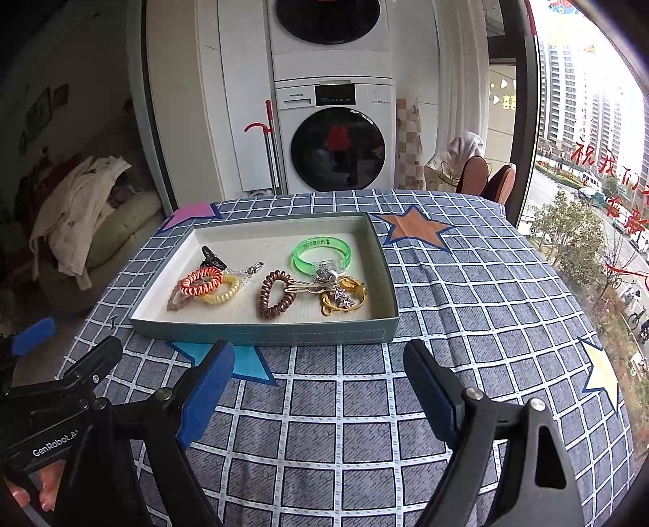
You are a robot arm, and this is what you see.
Pixel (252, 261) nearer to the lens than pixel (399, 386)?
(A) No (B) Yes
(A)
Estimate how far from the lens pixel (229, 163) is.
(A) 424.3 cm (B) 58.1 cm (C) 112.7 cm (D) 218.7 cm
(C)
how far away is pixel (213, 198) from the camera in this shot
(A) 391.9 cm (B) 203.3 cm (C) 755.5 cm (D) 105.4 cm
(D)
